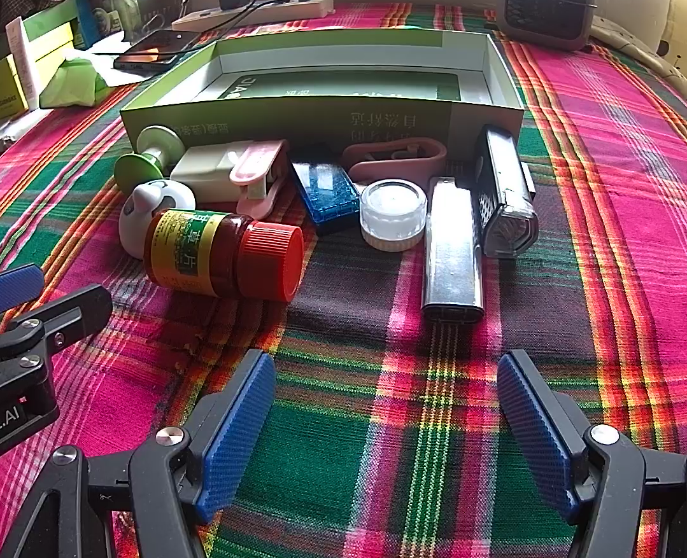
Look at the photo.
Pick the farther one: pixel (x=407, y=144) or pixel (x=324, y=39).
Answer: I think pixel (x=324, y=39).
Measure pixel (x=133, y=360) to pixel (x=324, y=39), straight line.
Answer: 280 mm or so.
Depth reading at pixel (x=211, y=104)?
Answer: Close to 192 mm.
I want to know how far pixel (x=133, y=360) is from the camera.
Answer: Pixel (x=133, y=360) sits about 132 mm away.
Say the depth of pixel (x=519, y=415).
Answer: Around 90 mm.
